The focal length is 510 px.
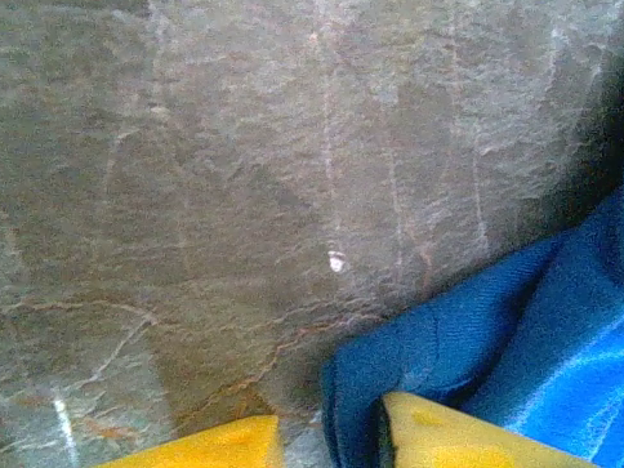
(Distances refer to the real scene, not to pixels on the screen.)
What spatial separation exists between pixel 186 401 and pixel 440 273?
0.166ft

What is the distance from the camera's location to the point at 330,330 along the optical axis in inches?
3.52

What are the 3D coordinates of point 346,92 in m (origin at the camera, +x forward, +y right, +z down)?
(0.071, 0.005, -0.020)

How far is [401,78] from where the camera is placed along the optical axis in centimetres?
7.4

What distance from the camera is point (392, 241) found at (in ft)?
0.285

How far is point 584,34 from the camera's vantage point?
86mm

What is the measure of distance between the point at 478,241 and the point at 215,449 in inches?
2.33

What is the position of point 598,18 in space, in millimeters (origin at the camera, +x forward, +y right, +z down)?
(86, 50, -37)

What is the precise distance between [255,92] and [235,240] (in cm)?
2.1

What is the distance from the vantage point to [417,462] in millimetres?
64

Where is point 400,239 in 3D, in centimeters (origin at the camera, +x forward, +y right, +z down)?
(8.7, 1.5, 0.1)

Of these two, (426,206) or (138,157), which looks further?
(426,206)

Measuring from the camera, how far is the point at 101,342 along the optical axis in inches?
2.80

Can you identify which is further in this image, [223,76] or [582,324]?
[582,324]

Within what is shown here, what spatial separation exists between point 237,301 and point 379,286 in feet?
0.086

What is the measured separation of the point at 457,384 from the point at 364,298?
25 mm

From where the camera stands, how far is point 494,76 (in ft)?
0.267

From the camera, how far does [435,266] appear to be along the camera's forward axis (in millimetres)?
94

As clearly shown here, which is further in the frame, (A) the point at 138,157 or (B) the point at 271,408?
(B) the point at 271,408

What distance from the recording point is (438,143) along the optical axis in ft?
0.270

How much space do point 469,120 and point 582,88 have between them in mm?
26
